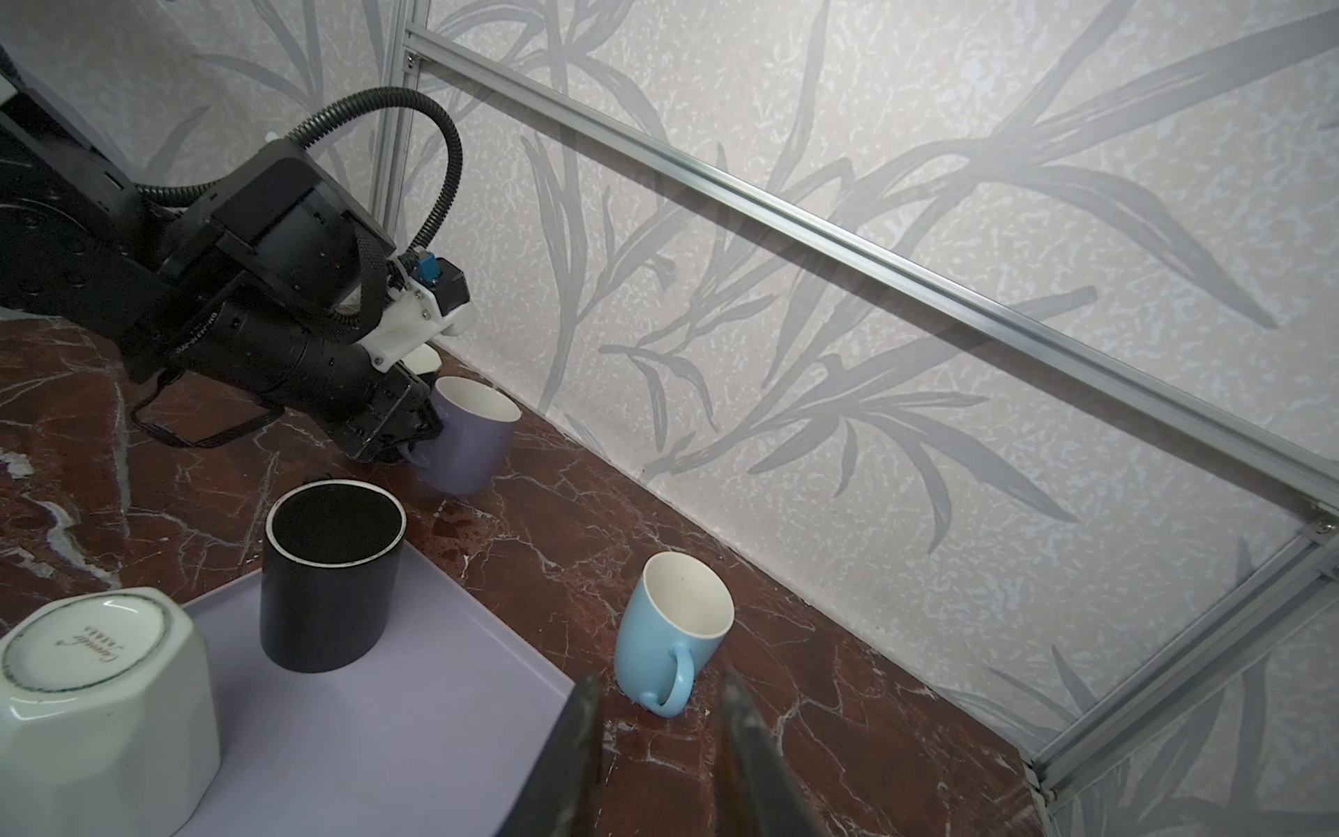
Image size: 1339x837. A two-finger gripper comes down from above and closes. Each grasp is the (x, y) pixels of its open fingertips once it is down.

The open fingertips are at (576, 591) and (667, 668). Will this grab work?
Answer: No

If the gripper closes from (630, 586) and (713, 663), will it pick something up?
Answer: Yes

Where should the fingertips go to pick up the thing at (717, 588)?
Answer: [[627, 589], [713, 665]]

